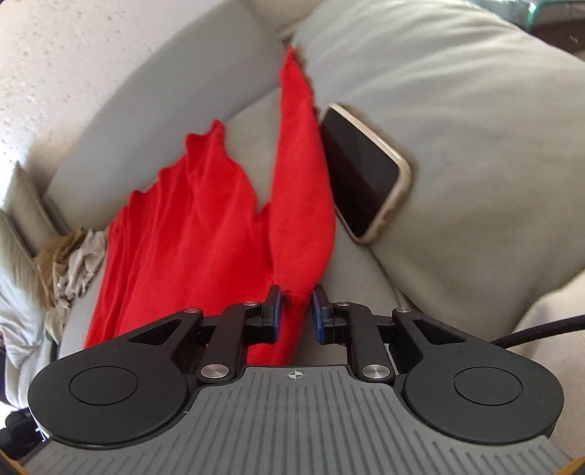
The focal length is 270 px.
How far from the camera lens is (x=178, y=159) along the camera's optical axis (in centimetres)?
58.8

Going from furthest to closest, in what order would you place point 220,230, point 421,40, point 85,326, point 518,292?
point 85,326 > point 220,230 > point 421,40 > point 518,292

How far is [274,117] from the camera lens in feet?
1.435

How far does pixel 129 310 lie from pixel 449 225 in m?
0.404

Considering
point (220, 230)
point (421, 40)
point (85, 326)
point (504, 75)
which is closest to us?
point (504, 75)

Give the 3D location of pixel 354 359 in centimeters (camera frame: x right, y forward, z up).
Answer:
(1.4, 6.3, -3.3)

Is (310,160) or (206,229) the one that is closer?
(310,160)

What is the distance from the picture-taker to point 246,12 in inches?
16.93

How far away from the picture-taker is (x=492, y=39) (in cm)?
15.4

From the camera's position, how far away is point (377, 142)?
21.3cm

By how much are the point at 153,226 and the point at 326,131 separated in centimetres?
34.4

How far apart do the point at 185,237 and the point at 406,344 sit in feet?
1.135

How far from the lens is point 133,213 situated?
502 mm

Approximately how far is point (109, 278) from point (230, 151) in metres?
0.341

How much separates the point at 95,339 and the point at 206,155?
385 mm

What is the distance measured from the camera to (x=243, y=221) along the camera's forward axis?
0.296 metres

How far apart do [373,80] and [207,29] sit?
0.437 metres

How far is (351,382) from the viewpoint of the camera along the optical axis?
54 millimetres

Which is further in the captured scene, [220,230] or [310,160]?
[220,230]

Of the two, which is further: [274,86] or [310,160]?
[274,86]

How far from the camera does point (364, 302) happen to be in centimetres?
19.4

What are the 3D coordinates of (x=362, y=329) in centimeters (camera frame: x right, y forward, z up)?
(2.0, 7.9, -3.0)

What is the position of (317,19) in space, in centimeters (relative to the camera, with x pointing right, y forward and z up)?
(3.6, 41.2, 41.2)
